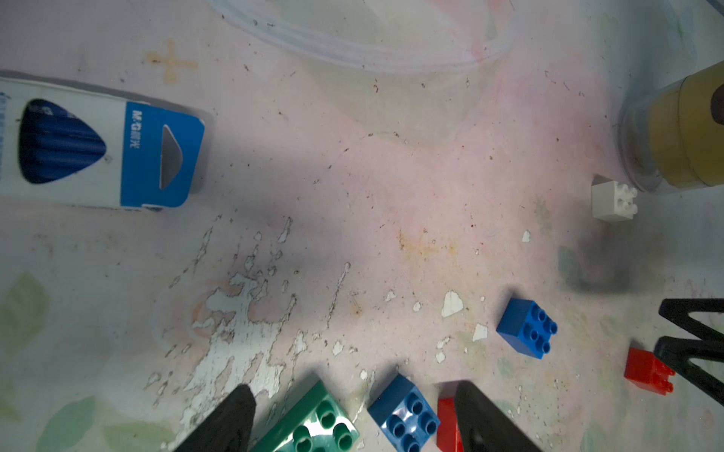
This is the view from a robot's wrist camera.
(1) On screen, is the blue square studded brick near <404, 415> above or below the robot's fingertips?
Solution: below
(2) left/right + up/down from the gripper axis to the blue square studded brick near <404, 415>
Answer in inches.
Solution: 1 inch to the right / 3 inches down
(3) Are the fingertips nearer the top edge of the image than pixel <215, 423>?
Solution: yes
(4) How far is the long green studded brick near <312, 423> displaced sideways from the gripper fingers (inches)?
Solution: 1 inch to the left
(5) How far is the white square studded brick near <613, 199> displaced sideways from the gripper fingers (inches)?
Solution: 10 inches to the right
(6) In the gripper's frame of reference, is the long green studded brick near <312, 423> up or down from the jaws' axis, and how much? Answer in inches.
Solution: 2 inches down
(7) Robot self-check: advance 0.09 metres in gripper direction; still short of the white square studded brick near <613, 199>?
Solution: yes
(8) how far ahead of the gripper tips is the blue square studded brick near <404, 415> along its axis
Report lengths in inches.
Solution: 1 inch
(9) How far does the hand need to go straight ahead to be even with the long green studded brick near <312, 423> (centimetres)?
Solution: 2 centimetres
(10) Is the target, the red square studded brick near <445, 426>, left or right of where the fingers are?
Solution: right
